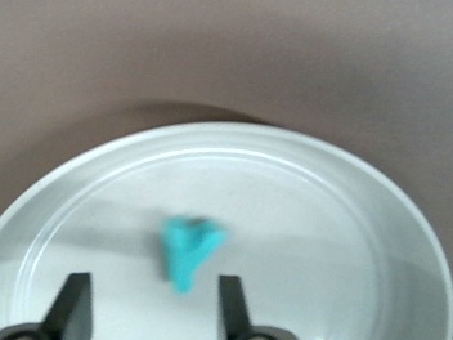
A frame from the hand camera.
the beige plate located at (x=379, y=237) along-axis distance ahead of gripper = 3 cm
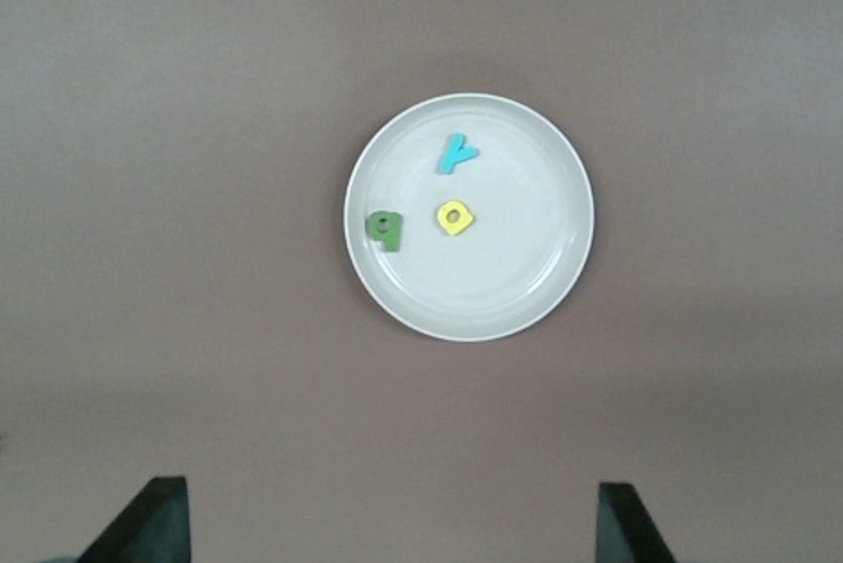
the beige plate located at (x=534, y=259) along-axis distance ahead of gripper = 41 cm
